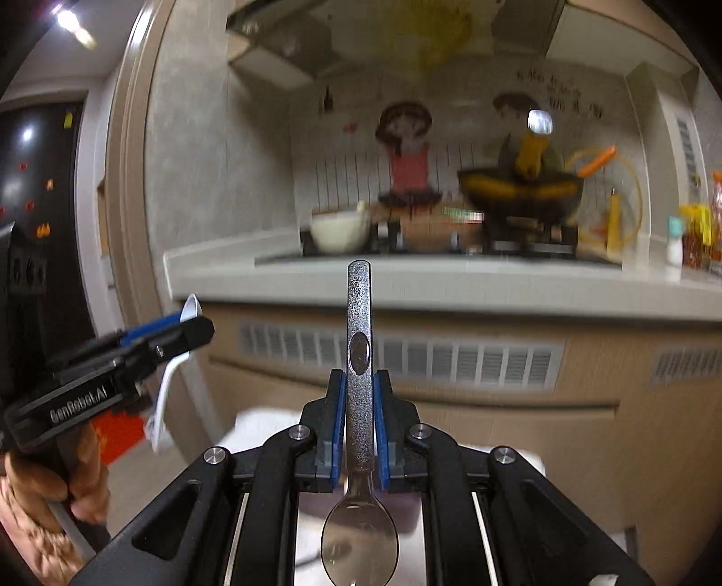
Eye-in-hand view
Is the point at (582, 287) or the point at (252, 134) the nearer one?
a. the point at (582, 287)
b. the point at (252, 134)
a

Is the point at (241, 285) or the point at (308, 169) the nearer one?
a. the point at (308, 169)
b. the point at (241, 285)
b

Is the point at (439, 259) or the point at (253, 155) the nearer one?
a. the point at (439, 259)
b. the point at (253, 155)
a

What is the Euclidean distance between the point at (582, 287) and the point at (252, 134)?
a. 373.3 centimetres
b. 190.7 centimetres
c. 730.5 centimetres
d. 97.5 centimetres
d

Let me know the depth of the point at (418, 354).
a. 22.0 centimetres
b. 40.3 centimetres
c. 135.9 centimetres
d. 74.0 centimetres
b

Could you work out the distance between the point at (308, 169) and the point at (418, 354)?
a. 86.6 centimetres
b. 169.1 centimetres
a

